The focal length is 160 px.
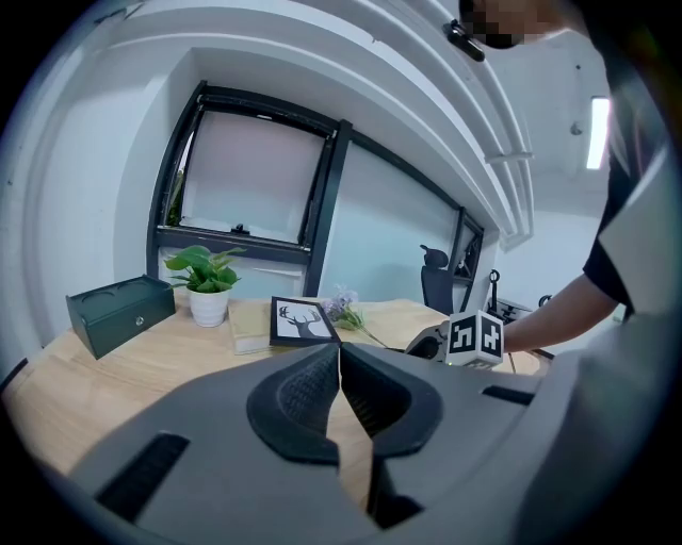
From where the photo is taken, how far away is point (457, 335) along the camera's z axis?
0.657ft

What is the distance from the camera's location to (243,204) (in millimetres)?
841

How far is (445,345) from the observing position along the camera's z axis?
24.0cm

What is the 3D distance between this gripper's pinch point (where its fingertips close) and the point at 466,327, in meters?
0.198

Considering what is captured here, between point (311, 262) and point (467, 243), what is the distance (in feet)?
8.235

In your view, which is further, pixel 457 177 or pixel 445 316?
pixel 457 177

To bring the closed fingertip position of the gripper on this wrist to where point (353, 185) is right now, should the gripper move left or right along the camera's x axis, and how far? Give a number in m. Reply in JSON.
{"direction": "right", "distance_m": 0.087}

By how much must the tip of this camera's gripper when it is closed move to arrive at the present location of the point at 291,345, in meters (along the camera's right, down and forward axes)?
(-0.103, 0.100, 0.184)

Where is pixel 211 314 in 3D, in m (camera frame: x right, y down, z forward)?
(-0.304, 0.109, 0.314)

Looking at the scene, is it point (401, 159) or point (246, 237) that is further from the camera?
point (401, 159)

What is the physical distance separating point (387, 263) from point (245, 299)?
1128 millimetres

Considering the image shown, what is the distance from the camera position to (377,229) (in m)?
1.217

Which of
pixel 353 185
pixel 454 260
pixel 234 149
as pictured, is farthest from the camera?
pixel 454 260

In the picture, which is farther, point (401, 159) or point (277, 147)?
point (401, 159)

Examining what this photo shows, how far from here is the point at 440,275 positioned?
1.140 metres

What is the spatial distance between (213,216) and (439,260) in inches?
63.10

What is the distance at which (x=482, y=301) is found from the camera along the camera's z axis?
2048mm

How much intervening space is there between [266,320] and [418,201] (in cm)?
155.3

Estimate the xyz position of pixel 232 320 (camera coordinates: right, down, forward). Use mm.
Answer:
(-241, 119, 315)

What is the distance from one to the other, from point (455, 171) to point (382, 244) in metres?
0.893

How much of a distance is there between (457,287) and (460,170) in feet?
5.828

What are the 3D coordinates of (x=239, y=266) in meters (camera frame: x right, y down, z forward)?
(-0.557, -0.011, 0.808)

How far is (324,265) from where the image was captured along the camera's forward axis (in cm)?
108.2

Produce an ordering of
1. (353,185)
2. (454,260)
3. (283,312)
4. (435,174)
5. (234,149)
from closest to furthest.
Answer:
(283,312) < (234,149) < (353,185) < (435,174) < (454,260)

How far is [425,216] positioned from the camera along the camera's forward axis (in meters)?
1.450

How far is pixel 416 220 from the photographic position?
1.398 m

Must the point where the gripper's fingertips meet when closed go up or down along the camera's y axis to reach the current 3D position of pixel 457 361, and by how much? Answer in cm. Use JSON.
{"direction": "down", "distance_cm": 7.8}
